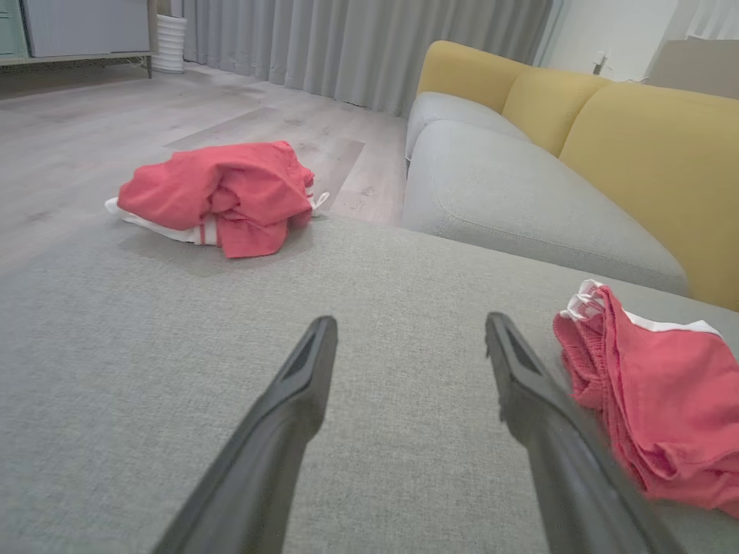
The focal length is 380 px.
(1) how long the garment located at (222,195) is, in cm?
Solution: Around 18.5 cm.
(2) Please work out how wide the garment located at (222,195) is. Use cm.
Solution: Around 7.9 cm.
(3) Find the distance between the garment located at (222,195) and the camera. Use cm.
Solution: Around 30.7 cm.
